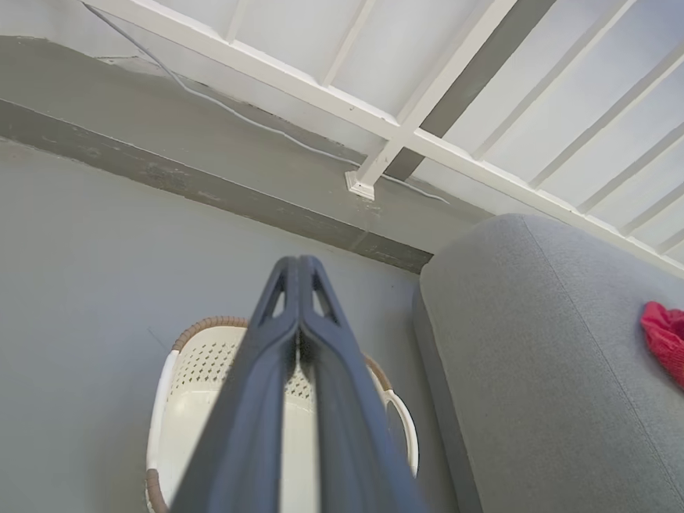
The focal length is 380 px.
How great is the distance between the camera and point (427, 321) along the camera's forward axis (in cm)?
69.9

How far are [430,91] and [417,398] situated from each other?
572 mm

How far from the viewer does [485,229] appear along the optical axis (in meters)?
0.67

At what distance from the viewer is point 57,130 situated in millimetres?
563

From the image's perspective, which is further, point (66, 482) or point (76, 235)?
point (76, 235)

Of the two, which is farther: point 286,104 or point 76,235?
point 286,104

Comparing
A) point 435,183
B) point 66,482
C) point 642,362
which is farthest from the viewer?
point 435,183

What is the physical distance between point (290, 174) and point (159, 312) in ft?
1.32

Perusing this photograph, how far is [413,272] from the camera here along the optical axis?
0.94 meters

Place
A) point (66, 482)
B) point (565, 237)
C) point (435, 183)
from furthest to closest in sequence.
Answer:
point (435, 183)
point (565, 237)
point (66, 482)

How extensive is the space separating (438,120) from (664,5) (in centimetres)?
48.4

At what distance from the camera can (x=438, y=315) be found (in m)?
0.67

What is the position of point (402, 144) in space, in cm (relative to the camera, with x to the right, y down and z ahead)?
(12.8, -23.8, 83.0)

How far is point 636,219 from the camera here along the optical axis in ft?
3.92

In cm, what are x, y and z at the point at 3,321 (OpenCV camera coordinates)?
(-41.9, 8.2, 41.5)

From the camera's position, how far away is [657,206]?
1144mm

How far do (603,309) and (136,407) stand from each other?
60.0 centimetres

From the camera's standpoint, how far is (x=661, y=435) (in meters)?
0.42

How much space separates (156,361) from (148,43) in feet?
2.23

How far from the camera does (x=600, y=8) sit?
34.65 inches

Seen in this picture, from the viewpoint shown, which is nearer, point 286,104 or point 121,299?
point 121,299

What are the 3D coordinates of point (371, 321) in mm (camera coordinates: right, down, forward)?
(57, 127, 767)

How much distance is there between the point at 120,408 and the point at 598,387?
555 mm
